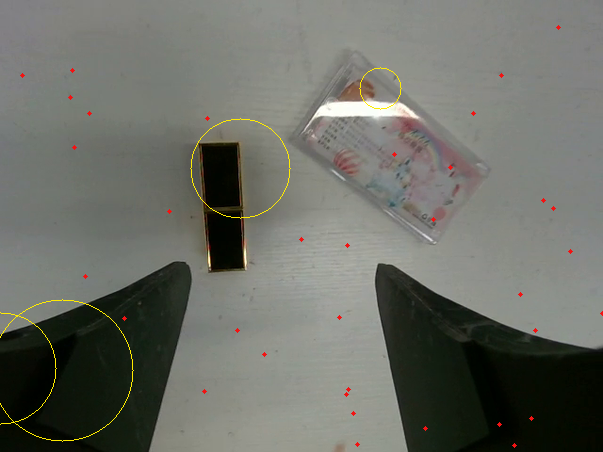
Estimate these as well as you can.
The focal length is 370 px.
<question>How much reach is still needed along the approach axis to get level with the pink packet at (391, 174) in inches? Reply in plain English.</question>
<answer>About 3.5 in, forward only.</answer>
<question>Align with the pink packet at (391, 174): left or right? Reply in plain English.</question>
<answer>right</answer>
